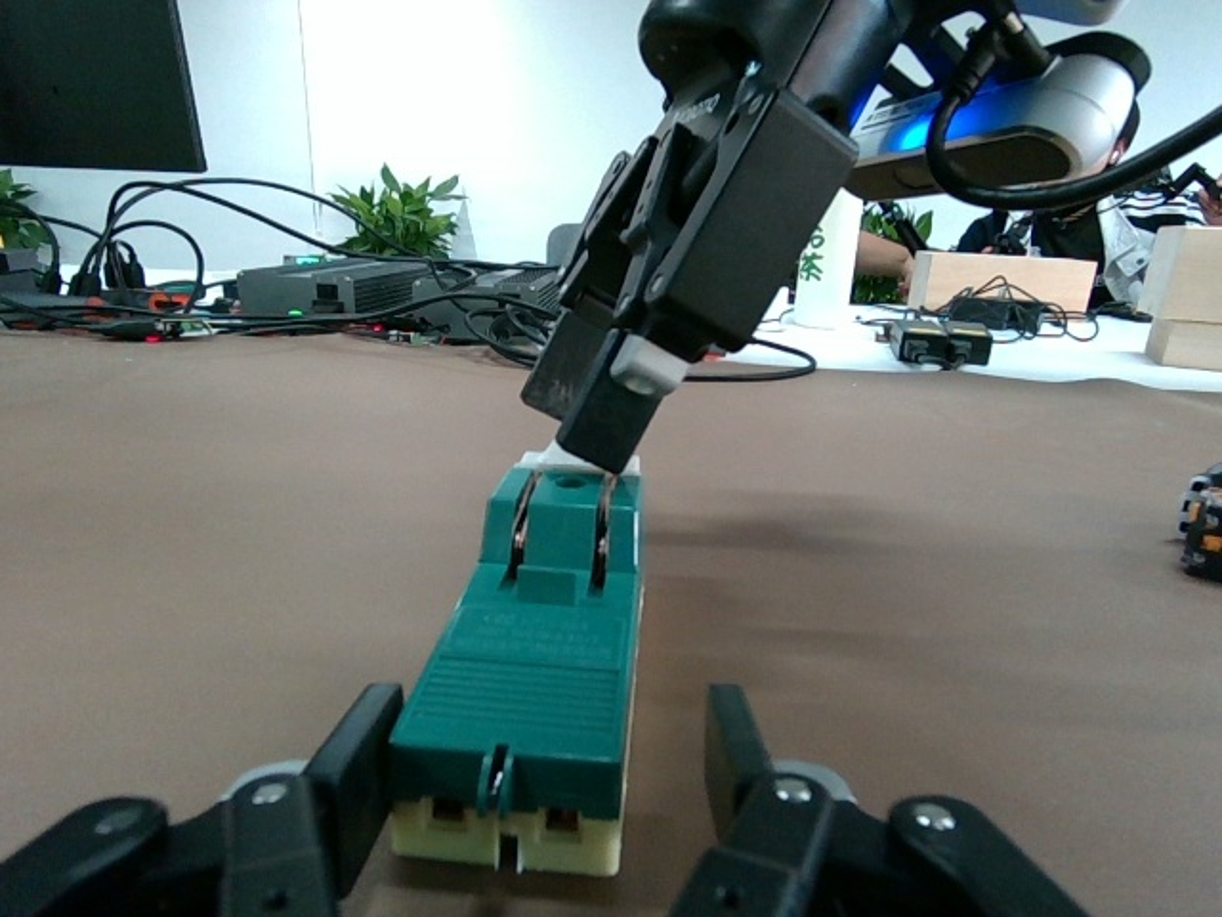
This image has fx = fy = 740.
check: width of the switch < 7.1 cm? Answer: Yep.
the depth at the switch? Answer: 16.3 cm.
